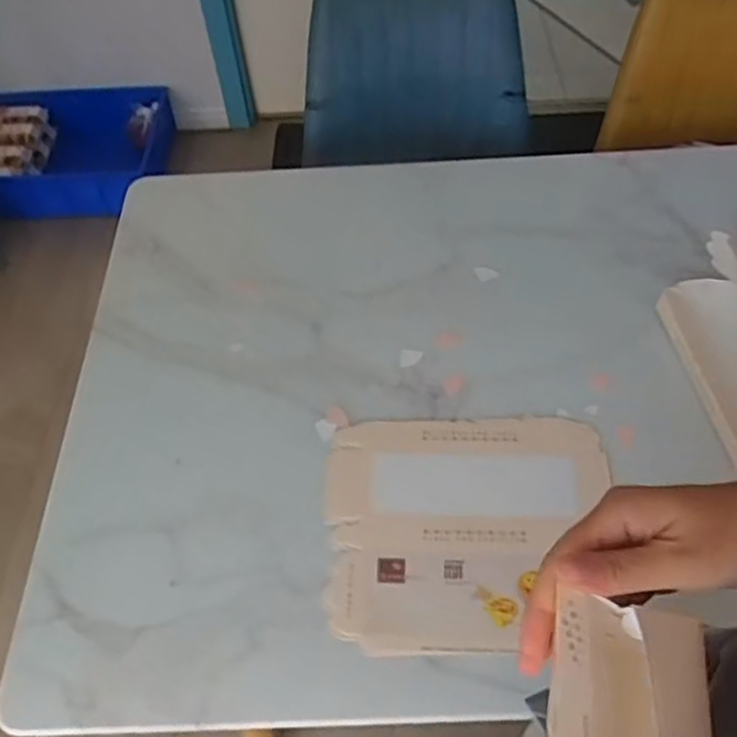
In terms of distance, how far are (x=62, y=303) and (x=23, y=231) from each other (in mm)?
341

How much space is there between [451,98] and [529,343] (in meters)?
0.51

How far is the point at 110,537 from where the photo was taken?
2.329 ft

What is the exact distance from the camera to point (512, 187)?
97.2 cm

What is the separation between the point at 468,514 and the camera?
0.71 m

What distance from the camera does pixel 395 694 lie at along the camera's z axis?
620mm

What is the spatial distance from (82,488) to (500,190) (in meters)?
0.65

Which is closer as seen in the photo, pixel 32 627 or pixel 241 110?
pixel 32 627

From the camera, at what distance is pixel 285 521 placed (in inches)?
28.47

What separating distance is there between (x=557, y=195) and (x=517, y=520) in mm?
473

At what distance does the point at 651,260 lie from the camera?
896mm

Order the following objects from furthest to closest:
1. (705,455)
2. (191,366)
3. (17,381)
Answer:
(17,381)
(191,366)
(705,455)

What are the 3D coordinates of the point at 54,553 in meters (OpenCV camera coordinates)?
(-0.310, 0.183, 0.694)

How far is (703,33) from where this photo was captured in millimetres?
1083

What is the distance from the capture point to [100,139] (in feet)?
7.37

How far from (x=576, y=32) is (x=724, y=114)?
145.9cm

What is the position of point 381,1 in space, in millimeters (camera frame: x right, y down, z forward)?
(19, -551, 1054)

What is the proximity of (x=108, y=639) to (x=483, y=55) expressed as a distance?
3.060 feet

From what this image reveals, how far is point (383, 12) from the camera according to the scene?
3.484 ft

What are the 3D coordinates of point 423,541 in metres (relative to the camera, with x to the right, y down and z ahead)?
(0.055, 0.173, 0.702)

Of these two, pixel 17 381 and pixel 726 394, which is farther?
pixel 17 381

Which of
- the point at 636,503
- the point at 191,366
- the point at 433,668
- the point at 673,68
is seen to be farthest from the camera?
the point at 673,68
